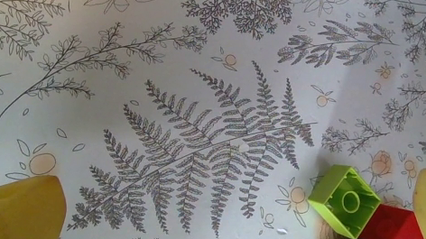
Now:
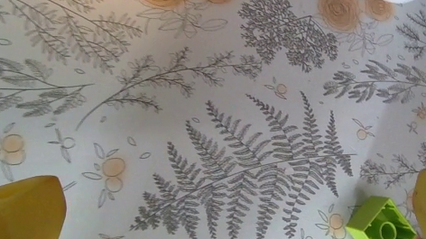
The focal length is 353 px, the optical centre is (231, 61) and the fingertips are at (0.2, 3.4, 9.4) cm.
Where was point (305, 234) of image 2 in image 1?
[265, 211]
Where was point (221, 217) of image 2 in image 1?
[171, 205]
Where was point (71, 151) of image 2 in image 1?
out of view
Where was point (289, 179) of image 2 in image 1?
[244, 157]
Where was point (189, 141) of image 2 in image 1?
[129, 126]
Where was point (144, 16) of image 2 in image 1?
out of view
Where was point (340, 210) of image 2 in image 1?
[302, 183]
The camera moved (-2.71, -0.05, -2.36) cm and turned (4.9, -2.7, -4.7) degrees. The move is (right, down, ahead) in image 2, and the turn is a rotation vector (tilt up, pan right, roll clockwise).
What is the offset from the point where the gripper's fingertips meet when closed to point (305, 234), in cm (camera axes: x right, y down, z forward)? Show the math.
Same point in image 1: (265, 211)
Lens distortion: small
Without the rotation = (265, 211) rotated by (-4.9, 2.7, 4.7) degrees = (269, 252)
Shift in x = 269 - 305 = -36 px
Pixels from centre = 269 - 231 = 38 px
Depth = (focal length * move right - pixels from centre * move ahead) / shift = (353 * (-2.71) - 38 * (-2.36)) / (-36) = (-956.63 - (-89.68)) / (-36) = -866.95 / (-36) = 24.1 cm
Right of the camera = (x - centre x) * depth / focal length = (305 - 231) * 24.1 / 353 = 5.1 cm
Down from the camera = (y - centre y) * depth / focal length = (234 - 61) * 24.1 / 353 = 11.8 cm
Offset = (right, down, depth) - fingertips = (5.1, 11.8, 24.1) - (0.2, 3.4, 9.4) = (4.9, 8.4, 14.7) cm
Between the fingers? no
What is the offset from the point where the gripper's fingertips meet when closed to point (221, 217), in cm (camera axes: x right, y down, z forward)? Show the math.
Same point in image 1: (171, 205)
Lens distortion: small
Without the rotation = (171, 205) rotated by (-4.9, 2.7, 4.7) degrees = (173, 235)
Shift in x = 173 - 221 = -48 px
Pixels from centre = 173 - 231 = -58 px
Depth = (focal length * move right - pixels from centre * move ahead) / shift = (353 * (-2.71) - (-58) * (-2.36)) / (-48) = (-956.63 - 136.88) / (-48) = -1093.51 / (-48) = 22.8 cm
Right of the camera = (x - centre x) * depth / focal length = (221 - 231) * 22.8 / 353 = -0.6 cm
Down from the camera = (y - centre y) * depth / focal length = (217 - 61) * 22.8 / 353 = 10.1 cm
Offset = (right, down, depth) - fingertips = (-0.6, 10.1, 22.8) - (0.2, 3.4, 9.4) = (-0.8, 6.7, 13.4) cm
Between the fingers? no
